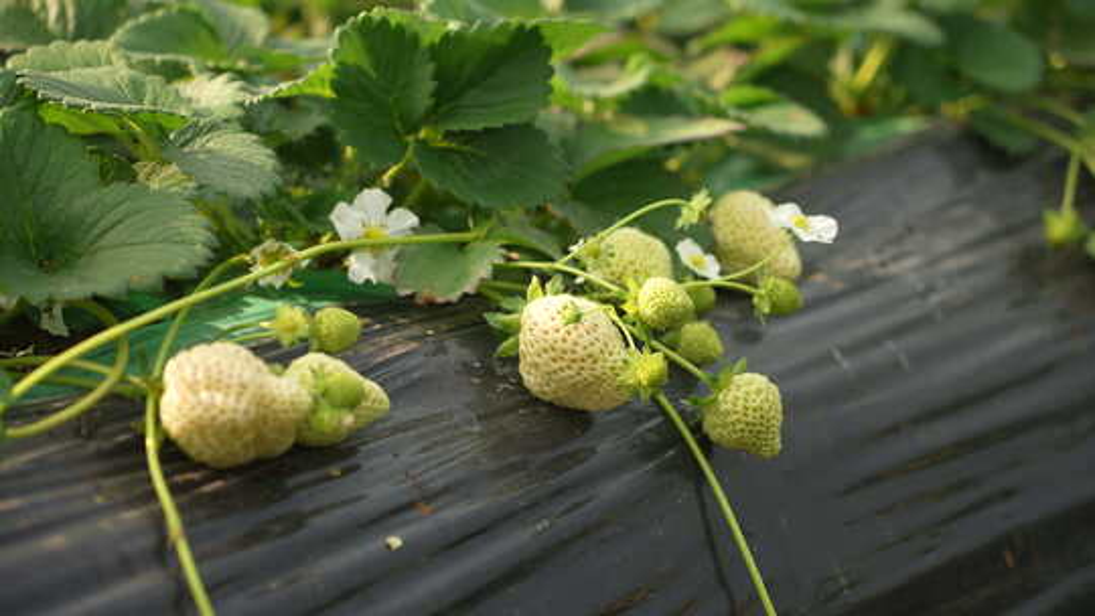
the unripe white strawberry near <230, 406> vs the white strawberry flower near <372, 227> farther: The white strawberry flower
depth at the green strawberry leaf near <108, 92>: 458mm
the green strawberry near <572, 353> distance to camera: 448mm
